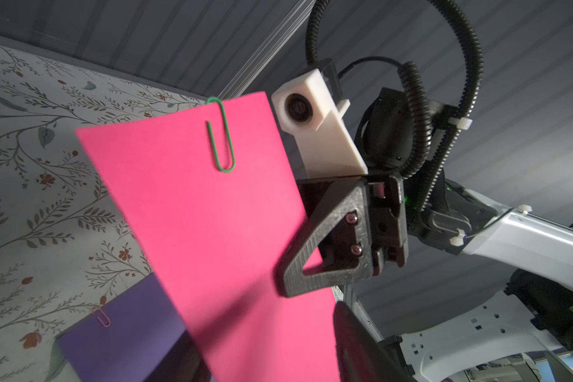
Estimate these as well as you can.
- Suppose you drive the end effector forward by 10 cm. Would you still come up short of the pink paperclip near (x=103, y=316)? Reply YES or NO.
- NO
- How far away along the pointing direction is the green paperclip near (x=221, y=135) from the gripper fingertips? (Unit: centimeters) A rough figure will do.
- 3 cm
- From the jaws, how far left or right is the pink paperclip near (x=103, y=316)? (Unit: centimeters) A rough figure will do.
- 17 cm left
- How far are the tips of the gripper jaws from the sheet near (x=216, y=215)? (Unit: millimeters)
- 48 mm
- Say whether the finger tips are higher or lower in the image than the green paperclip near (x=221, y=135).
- lower
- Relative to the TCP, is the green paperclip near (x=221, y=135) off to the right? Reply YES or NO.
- NO
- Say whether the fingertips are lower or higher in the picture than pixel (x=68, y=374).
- higher
